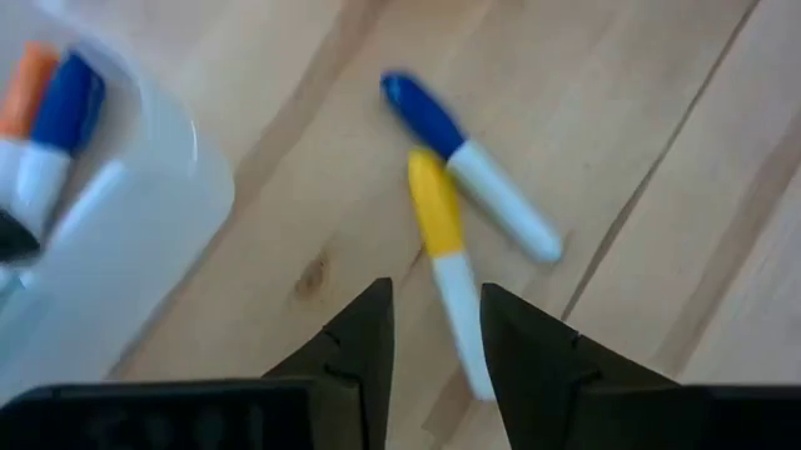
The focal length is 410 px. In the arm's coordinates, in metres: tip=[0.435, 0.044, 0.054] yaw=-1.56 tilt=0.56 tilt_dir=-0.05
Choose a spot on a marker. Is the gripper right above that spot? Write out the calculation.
Marker: at (471, 166)
Where the gripper would land: (430, 303)
Gap right in the picture ≈ 0.015 m
Gap up in the picture ≈ 0.047 m
Picture right, in the arm's axes = (cos(yaw), sin(yaw)) = (cos(-1.56), sin(-1.56)) = (0.011, -1.000)
Picture up, in the arm's axes = (-sin(yaw), cos(yaw)) = (1.000, 0.011)
Move = gap right × picture right + gap up × picture up = 0.015 × (0.011, -1.000) + 0.047 × (1.000, 0.011) = (0.047, -0.014) m
New position = tip + move = (0.435, 0.044) + (0.047, -0.014) = (0.482, 0.030) m
Distance to move = √(0.047² + (-0.014)²) = 0.049 m
Lined up (within 0.02 m)? 0.049 ≥ 0.02, so no
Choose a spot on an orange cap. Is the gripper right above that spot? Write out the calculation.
Orange cap: at (38, 64)
Where the gripper would land: (430, 303)
Gap right in the picture ≈ -0.142 m
Gap up in the picture ≈ 0.086 m
Picture right, in the arm's axes = (cos(yaw), sin(yaw)) = (cos(-1.56), sin(-1.56)) = (0.011, -1.000)
Picture up, in the arm's axes = (-sin(yaw), cos(yaw)) = (1.000, 0.011)
Move = gap right × picture right + gap up × picture up = -0.142 × (0.011, -1.000) + 0.086 × (1.000, 0.011) = (0.084, 0.143) m
New position = tip + move = (0.435, 0.044) + (0.084, 0.143) = (0.519, 0.187) m
Distance to move = √(0.084² + 0.143²) = 0.166 m
Lined up (within 0.02 m)? 0.166 ≥ 0.02, so no
